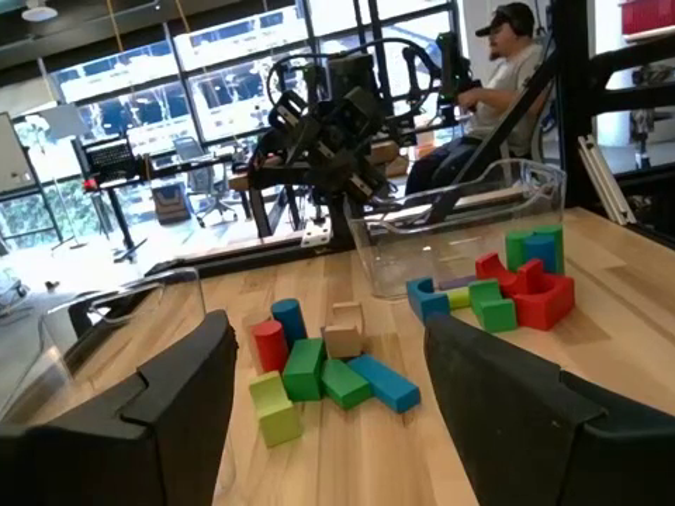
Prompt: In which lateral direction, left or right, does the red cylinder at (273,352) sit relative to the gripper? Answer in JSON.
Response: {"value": "left"}

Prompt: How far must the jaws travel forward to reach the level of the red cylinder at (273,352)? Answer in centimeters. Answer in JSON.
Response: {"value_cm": 27.5}

